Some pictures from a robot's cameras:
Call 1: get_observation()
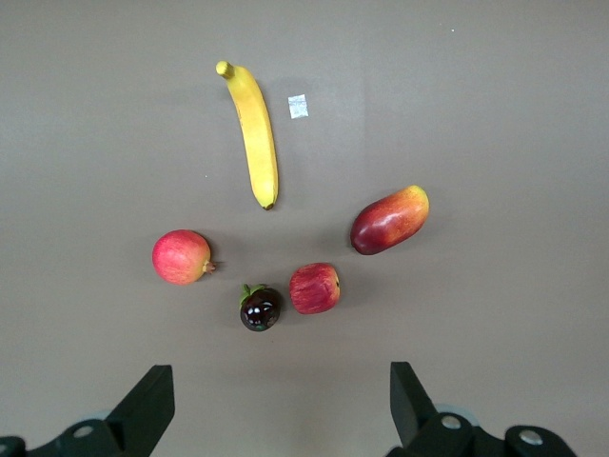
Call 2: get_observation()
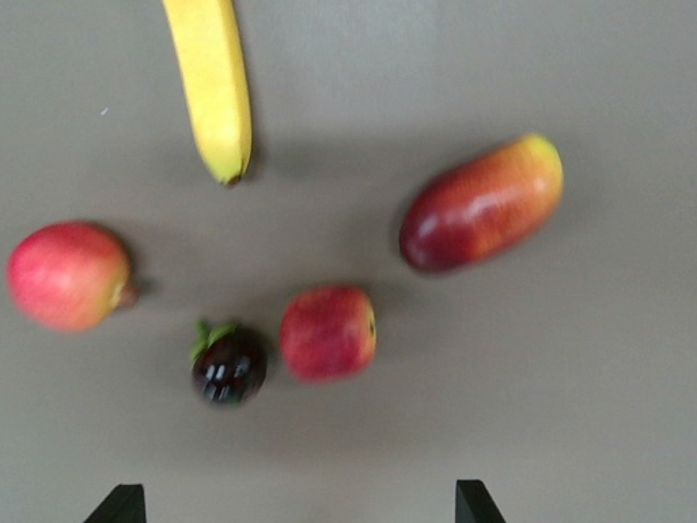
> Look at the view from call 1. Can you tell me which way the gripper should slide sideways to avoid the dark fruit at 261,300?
right
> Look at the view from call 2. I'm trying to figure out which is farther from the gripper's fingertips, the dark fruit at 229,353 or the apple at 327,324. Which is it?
dark fruit
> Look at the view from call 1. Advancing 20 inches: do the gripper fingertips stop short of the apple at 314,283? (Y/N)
N
